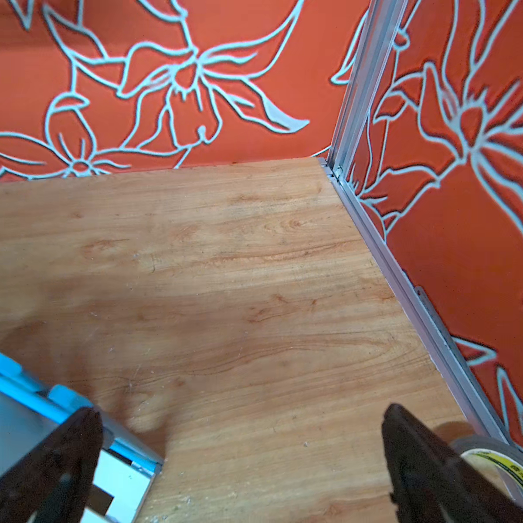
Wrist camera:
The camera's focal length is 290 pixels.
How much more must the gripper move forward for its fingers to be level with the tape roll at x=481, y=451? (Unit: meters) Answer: Around 0.089 m
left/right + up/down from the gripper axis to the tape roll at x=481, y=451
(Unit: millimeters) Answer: 201 mm right, 157 mm down
